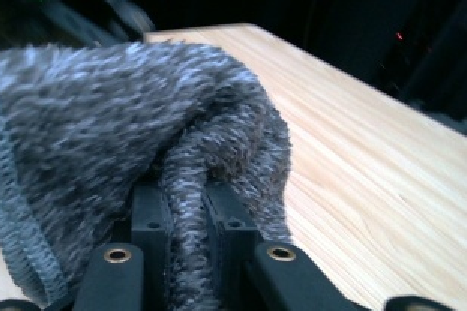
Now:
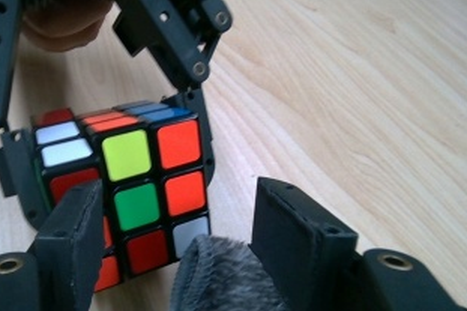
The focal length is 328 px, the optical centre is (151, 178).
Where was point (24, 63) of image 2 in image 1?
out of view
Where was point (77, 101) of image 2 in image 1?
hidden
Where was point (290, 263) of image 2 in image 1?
on the gripper
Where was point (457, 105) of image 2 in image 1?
[321, 151]
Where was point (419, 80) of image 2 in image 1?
[292, 136]
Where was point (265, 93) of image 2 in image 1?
hidden
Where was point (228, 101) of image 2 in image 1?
hidden
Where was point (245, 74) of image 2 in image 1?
hidden
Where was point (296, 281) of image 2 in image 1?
on the gripper
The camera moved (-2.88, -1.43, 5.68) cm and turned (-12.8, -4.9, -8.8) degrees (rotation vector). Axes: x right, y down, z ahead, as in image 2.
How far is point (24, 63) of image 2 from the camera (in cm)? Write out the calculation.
Same point in image 1: out of view, so can't triangulate
Depth by eye ≈ 22.9 cm
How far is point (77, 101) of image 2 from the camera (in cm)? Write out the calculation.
Same point in image 1: hidden, so can't triangulate
Depth by eye ≈ 21.6 cm
